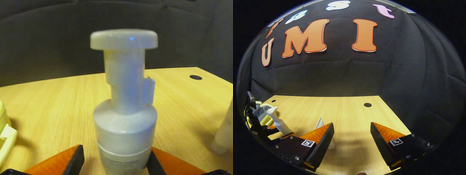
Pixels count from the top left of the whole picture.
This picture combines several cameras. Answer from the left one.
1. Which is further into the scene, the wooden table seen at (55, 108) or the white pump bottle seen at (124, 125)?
wooden table
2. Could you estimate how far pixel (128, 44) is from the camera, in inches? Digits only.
2.5
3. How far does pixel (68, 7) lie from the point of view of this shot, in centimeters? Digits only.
37.7
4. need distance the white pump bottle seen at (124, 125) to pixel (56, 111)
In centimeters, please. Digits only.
28.1
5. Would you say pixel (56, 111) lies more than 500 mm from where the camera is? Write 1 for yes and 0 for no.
0
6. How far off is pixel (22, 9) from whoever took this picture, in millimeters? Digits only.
326
